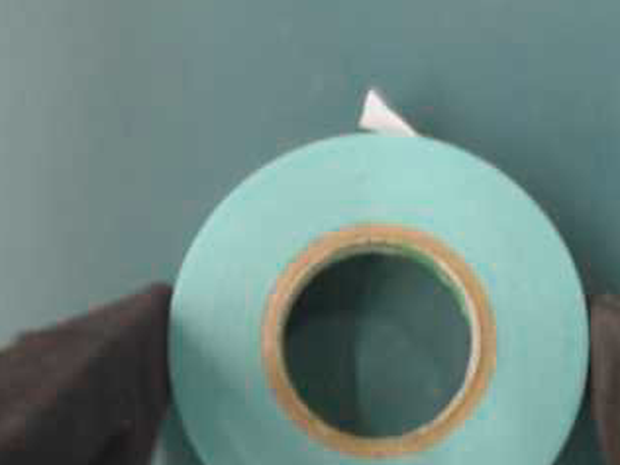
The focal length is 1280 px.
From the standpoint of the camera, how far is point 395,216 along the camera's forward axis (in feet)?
0.54

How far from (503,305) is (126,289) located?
2.04 inches

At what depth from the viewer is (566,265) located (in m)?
0.16

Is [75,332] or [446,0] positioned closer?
[75,332]

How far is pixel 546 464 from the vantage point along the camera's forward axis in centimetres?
15.8

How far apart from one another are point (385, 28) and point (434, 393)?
0.05m

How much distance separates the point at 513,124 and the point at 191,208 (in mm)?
46

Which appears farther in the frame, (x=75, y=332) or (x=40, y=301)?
(x=40, y=301)

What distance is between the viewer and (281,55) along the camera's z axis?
179 millimetres

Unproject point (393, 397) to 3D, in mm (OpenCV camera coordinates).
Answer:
(11, 22, 172)

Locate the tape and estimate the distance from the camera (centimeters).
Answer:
(375, 344), 17.3 centimeters

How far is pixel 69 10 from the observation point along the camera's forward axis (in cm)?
18.2

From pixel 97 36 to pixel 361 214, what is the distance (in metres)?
0.05

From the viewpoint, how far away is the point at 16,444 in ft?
0.33

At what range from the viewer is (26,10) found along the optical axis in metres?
0.18

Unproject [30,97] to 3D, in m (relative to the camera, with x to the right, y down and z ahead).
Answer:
(-0.039, -0.019, 0.180)

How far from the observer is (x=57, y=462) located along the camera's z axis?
112 mm
